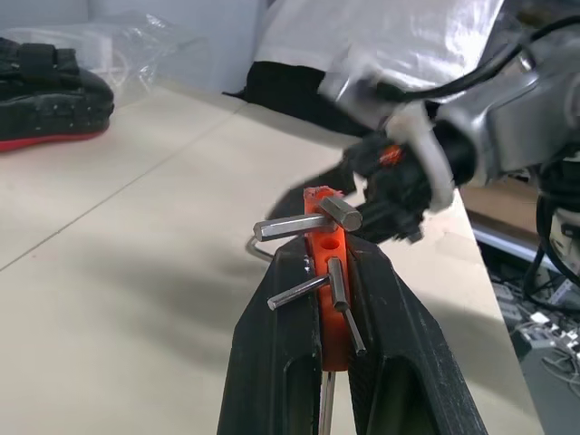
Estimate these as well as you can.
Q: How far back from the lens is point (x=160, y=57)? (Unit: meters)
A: About 0.580 meters
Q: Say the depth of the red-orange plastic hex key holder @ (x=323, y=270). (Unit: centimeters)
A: About 7.7 centimeters
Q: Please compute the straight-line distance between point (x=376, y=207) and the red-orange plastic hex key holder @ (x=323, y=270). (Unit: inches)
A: About 5.4 inches
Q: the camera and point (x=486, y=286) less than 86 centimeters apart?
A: Yes
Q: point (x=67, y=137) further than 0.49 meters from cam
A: No
